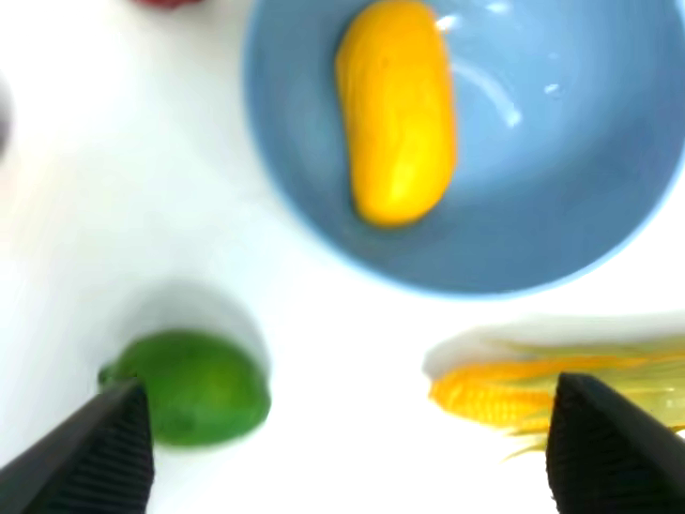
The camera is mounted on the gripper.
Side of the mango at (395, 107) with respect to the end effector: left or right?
For alignment with the mango at (395, 107), the direction of travel is right.
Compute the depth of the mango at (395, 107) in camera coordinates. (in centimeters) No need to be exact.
From the look of it, the mango at (395, 107) is 28 centimeters from the camera.
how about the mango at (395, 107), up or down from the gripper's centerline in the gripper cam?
In my own camera frame, to point at the mango at (395, 107) I have to go up.
